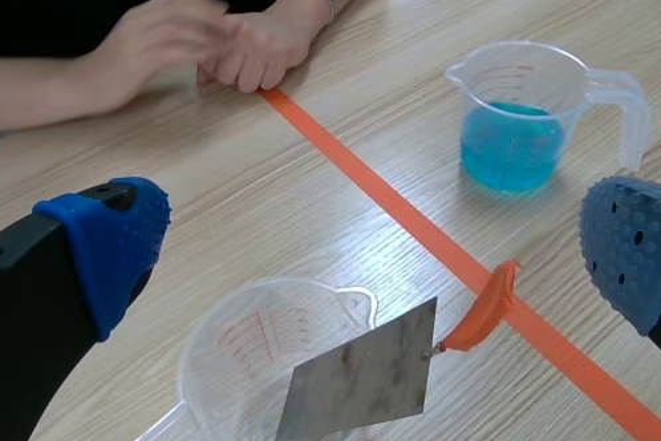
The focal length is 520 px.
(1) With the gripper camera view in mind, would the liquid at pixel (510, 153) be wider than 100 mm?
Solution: No
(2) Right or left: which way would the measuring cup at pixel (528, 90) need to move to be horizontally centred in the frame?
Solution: Left
